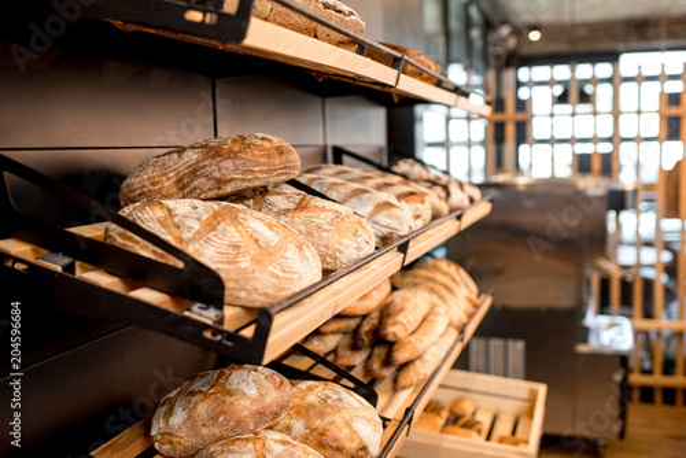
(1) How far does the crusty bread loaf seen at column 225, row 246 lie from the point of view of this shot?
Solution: approximately 116.1 cm
